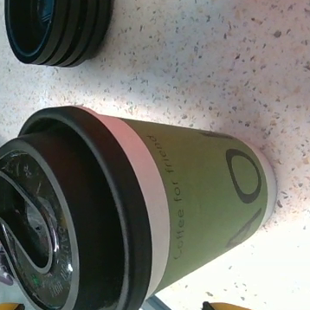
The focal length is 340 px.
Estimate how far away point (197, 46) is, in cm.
20.8
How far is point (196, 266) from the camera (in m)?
0.139
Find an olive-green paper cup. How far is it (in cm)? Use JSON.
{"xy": [210, 199], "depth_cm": 13.3}
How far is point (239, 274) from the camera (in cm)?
20.4
